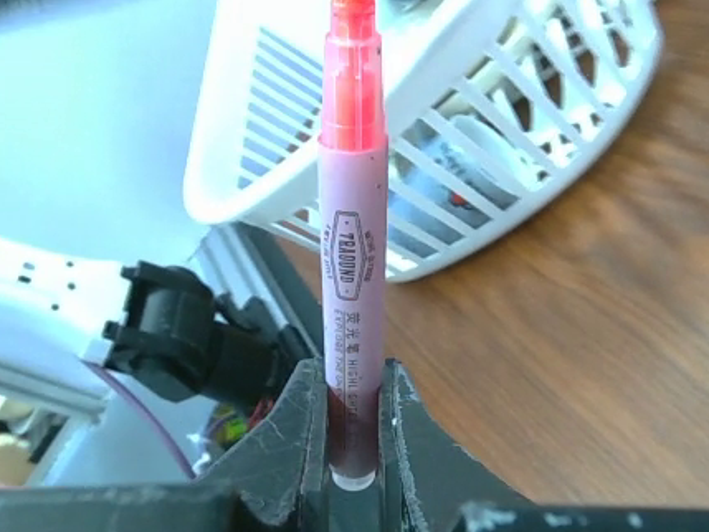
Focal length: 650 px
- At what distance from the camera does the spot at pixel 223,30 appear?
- About 56.3 centimetres.
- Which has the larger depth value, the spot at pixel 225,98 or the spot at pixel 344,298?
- The spot at pixel 225,98.
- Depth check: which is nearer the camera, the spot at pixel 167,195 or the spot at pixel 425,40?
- The spot at pixel 425,40.
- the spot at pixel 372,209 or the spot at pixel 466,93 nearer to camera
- The spot at pixel 372,209.
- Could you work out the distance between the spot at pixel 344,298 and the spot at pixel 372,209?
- About 1.7 centimetres.
